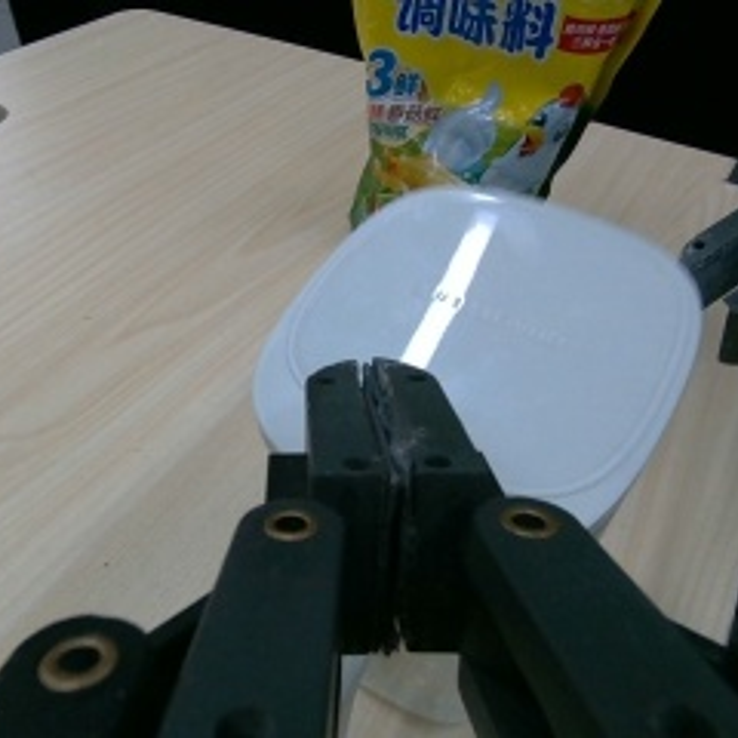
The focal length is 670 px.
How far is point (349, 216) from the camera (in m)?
0.390
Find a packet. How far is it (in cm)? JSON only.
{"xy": [493, 69], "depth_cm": 28.1}
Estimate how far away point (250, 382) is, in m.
0.290
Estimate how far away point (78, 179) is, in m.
0.413
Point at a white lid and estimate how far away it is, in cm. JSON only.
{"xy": [484, 284], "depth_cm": 15.0}
